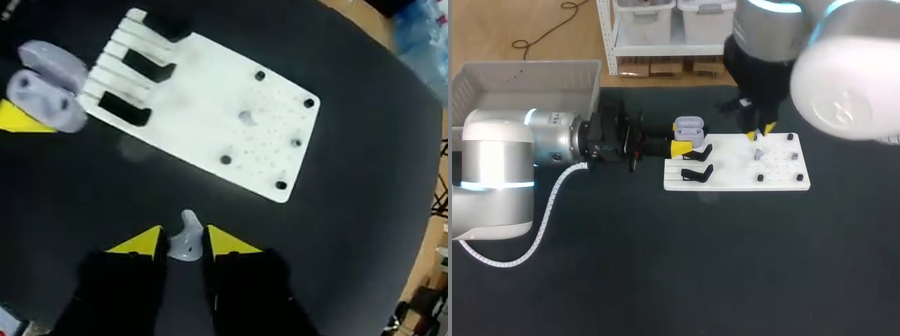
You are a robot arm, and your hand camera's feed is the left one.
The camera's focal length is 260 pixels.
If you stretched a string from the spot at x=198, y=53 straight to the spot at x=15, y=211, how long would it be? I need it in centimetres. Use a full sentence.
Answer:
The actual distance between the spot at x=198, y=53 and the spot at x=15, y=211 is close to 32.7cm.
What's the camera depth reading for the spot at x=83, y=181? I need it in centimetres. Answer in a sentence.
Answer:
The distance between the camera and the spot at x=83, y=181 comes out to 28.2cm.
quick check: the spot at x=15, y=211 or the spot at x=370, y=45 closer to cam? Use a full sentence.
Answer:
Comparing the spot at x=15, y=211 with the spot at x=370, y=45, the nearer to the camera is the spot at x=15, y=211.
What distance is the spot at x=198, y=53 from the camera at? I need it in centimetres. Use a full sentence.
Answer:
The z-distance from the camera to the spot at x=198, y=53 is 30.8cm.
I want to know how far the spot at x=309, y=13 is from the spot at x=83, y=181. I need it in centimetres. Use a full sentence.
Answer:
In the real scene, the spot at x=309, y=13 and the spot at x=83, y=181 are separated by 42.3cm, point to point.
